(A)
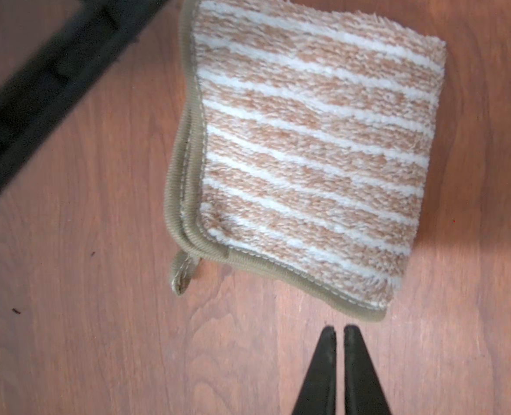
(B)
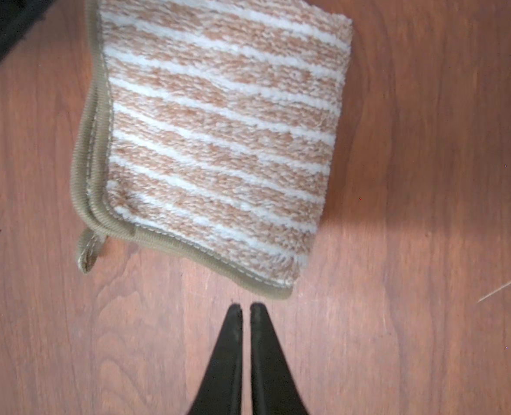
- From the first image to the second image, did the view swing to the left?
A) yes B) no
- B
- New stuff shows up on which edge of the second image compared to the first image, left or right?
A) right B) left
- A
